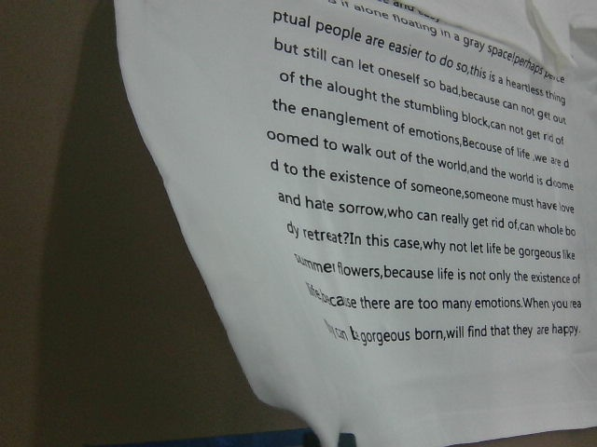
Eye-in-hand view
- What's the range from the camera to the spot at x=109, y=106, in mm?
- Roughly 256 mm
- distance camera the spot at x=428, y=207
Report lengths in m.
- Roughly 0.344 m
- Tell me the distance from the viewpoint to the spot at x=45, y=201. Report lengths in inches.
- Roughly 9.3 in
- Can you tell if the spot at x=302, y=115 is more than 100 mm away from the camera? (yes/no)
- Yes
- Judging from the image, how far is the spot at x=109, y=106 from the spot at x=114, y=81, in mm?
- Roughly 16 mm
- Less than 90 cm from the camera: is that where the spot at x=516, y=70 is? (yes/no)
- Yes
